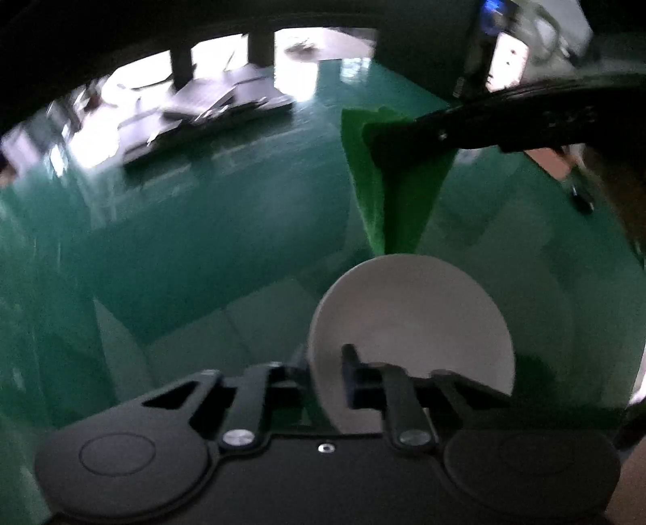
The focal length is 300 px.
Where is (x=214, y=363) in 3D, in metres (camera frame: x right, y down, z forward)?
(-0.068, 0.050, 0.166)

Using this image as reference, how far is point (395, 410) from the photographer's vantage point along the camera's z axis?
7.1cm

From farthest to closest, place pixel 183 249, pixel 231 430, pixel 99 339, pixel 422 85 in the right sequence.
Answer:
pixel 422 85, pixel 183 249, pixel 99 339, pixel 231 430

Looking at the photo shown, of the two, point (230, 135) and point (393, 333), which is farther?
point (230, 135)

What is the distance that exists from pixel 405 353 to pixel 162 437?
0.119m

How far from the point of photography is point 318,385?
0.408 feet

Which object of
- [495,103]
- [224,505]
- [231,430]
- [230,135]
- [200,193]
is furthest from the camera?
[230,135]

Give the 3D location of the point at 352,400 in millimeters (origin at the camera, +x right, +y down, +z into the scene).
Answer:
(8, 41, 97)

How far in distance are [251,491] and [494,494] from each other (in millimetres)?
44

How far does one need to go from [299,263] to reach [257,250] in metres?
0.032

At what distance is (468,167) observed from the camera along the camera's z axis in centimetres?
29.9

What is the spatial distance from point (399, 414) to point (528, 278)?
0.230 metres

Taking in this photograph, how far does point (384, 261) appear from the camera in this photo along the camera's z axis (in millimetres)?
135

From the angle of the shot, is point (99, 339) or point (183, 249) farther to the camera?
point (183, 249)

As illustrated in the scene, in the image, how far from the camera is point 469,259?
22.8 cm

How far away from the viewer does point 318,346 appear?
13.0cm

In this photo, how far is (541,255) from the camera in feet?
0.805

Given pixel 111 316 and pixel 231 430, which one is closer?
pixel 231 430

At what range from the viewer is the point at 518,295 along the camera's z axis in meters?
0.216

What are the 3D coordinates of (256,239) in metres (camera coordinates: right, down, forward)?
(-0.053, -0.029, 0.214)

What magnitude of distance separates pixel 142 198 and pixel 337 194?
176mm

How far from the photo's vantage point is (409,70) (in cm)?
41.4

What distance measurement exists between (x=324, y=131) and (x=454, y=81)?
25.6 centimetres
